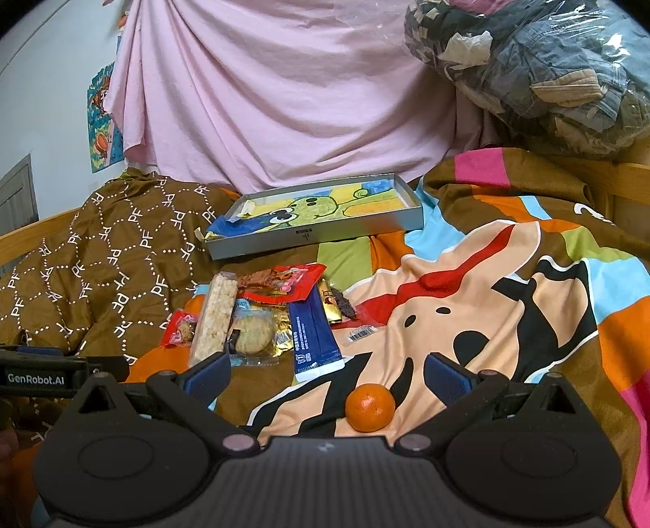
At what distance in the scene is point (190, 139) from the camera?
628 mm

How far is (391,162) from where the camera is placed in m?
0.610

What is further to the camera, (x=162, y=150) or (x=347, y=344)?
(x=162, y=150)

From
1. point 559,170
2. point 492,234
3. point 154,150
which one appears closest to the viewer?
point 492,234

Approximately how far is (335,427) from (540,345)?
163 mm

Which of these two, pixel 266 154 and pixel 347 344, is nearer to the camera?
pixel 347 344

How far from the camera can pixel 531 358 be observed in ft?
0.565

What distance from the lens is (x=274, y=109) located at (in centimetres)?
60.8

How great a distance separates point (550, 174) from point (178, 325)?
58.6cm

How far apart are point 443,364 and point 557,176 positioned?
1.454ft

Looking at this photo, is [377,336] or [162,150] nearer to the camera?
[377,336]

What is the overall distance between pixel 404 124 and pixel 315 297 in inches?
19.98

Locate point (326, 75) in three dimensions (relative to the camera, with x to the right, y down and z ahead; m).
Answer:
(-0.003, -0.481, 0.583)

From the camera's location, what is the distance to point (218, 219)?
52.3 centimetres

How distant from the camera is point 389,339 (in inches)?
10.90

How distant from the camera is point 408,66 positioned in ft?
1.815

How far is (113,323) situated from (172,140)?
0.507 meters

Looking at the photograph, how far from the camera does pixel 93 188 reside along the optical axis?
0.762 m

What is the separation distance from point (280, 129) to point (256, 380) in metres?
0.574

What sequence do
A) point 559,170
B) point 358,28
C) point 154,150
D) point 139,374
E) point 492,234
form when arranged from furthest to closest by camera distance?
point 154,150, point 358,28, point 559,170, point 492,234, point 139,374

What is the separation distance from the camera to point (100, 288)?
37.2 centimetres

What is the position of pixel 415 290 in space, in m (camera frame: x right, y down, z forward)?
(0.102, 0.010, 0.343)

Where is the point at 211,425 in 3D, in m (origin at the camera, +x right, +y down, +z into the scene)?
(-0.027, 0.034, 0.061)
